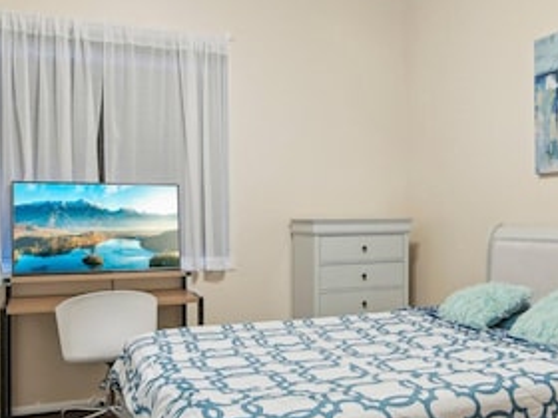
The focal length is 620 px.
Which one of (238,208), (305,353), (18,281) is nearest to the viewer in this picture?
(305,353)

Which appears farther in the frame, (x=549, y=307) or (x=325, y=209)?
(x=325, y=209)

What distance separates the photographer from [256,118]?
172 inches

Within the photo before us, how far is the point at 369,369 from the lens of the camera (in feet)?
7.19

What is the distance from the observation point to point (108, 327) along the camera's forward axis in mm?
3485

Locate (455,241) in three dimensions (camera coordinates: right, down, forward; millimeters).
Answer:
(1216, 222, 4133)

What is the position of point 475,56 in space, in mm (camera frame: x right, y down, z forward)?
(1296, -1006, 3902)

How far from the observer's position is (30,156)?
3868mm

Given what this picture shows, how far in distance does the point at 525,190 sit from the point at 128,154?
8.06 ft

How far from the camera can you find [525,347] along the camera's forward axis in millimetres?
2451

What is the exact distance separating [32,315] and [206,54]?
1.94 meters

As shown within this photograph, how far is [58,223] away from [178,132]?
3.03 ft

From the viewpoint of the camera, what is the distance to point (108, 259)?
3874mm

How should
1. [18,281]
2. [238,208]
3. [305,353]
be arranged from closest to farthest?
[305,353]
[18,281]
[238,208]

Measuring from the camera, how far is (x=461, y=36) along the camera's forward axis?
13.3 ft

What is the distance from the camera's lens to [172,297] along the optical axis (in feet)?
12.5

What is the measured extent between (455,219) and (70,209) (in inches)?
95.9

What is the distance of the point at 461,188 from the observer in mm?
4080

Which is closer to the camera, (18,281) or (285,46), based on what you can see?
(18,281)

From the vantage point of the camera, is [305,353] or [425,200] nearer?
[305,353]

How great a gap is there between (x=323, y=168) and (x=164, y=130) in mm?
1169

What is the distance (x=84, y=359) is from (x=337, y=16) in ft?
9.50

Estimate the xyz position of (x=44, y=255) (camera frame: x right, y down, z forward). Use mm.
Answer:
(-1312, 258, 3767)
